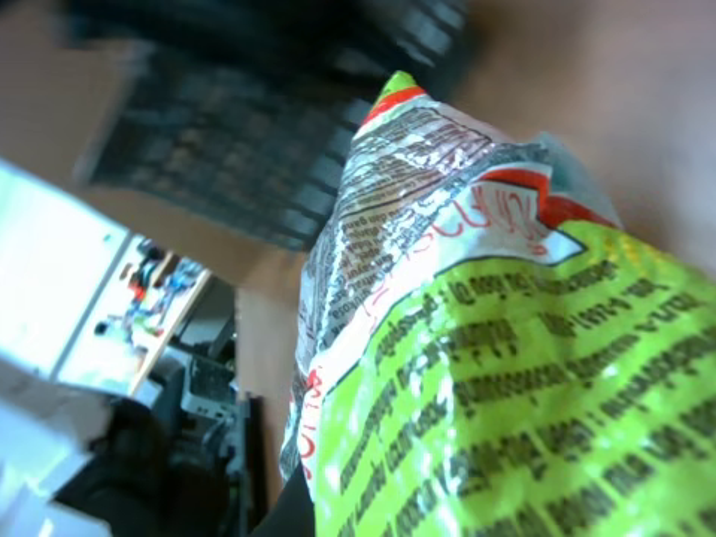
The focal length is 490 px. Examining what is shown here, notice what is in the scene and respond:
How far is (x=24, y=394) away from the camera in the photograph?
0.34 m

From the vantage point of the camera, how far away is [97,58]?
72.4 centimetres

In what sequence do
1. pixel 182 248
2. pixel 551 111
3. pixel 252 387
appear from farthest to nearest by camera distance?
pixel 182 248, pixel 252 387, pixel 551 111

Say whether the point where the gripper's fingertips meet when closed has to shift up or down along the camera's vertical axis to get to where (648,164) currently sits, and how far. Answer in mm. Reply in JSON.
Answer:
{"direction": "up", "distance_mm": 93}

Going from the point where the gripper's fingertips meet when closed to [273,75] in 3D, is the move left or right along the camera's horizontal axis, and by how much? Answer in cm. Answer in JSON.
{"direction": "left", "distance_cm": 4.9}

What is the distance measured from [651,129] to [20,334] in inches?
111.10

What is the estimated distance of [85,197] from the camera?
2.691ft

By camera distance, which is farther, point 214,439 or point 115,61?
point 115,61

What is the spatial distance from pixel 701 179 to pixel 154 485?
1.360ft

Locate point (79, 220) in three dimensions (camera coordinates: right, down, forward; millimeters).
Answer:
(-1330, -232, 2329)

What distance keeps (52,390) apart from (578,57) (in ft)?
1.57

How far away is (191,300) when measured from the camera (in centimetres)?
205.6

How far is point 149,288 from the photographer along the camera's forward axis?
2261 mm

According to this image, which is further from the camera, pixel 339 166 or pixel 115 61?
pixel 115 61

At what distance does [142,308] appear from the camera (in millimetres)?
2300

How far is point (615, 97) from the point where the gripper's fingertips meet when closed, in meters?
0.32

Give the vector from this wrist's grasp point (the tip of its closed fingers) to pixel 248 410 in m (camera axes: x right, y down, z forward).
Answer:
(-0.127, 0.129, 0.463)

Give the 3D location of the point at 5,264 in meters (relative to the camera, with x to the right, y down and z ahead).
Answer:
(-1.661, -0.018, 2.294)

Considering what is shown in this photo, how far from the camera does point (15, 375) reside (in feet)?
1.16

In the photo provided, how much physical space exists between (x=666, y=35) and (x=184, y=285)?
2.02 m

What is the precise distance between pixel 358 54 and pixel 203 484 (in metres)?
0.37

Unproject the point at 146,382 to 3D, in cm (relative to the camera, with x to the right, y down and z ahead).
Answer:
(-114.4, 62.0, 264.3)

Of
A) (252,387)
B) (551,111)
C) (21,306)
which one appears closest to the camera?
(551,111)

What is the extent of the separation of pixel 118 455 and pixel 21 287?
2432 mm

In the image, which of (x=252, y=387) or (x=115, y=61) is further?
(x=115, y=61)

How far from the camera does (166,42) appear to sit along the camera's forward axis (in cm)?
27.1

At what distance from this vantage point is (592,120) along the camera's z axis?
323 mm
